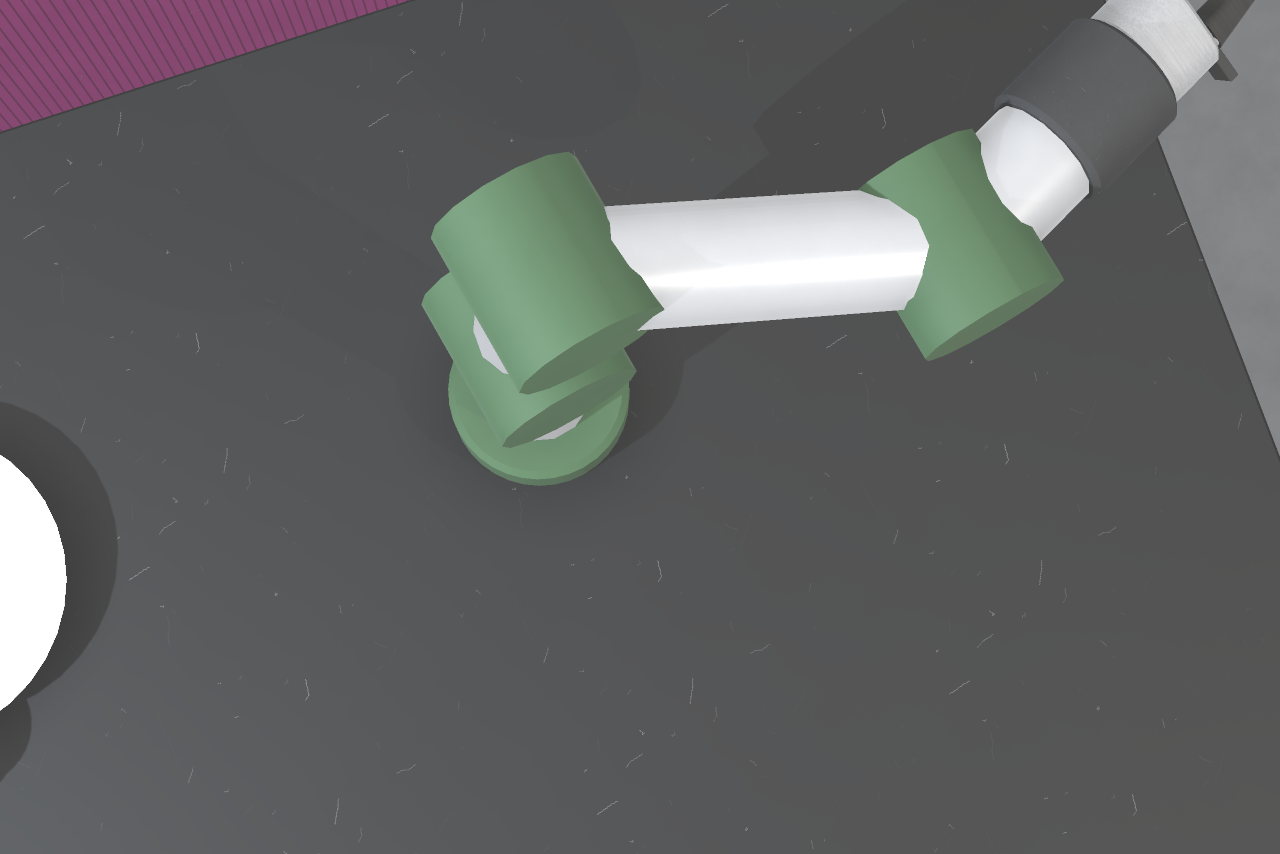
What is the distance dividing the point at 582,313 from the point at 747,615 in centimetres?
37.4

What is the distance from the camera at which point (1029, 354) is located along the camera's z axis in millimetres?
1568

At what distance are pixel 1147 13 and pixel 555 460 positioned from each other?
0.434 metres

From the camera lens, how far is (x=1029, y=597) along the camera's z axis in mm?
1544

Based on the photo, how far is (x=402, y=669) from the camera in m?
1.535

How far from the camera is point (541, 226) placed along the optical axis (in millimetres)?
1225

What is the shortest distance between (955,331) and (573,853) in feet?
1.397

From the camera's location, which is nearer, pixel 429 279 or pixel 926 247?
pixel 926 247

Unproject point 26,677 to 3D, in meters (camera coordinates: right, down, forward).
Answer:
(-0.354, 0.144, 1.499)

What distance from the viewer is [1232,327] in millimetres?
2445

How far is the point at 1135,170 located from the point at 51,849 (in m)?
0.764

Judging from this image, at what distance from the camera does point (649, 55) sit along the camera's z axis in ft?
5.239

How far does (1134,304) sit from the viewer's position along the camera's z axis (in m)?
1.573

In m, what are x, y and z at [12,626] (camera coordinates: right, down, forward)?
(-0.369, 0.117, 1.530)

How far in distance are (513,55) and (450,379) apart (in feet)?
0.700

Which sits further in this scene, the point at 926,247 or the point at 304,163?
the point at 304,163

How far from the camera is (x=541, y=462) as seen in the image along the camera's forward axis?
1520 millimetres

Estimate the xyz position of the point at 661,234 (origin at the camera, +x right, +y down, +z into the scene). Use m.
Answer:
(0.010, -0.092, 1.249)

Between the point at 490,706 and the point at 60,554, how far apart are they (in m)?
0.265

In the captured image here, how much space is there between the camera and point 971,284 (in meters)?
1.276
